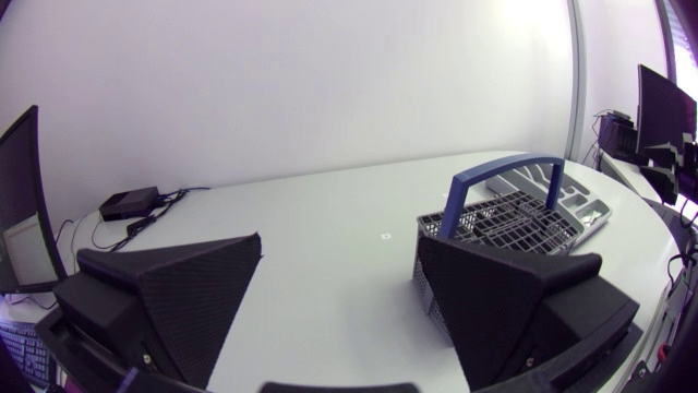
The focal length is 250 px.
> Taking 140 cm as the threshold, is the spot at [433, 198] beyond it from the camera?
Nope.
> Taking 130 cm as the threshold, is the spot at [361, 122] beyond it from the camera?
Nope.
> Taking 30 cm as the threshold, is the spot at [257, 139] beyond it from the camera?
Yep.
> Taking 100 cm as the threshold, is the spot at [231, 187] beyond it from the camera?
Nope.
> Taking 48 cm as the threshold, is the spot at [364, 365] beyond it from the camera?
Nope.
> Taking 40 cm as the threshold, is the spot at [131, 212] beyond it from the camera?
Yep.
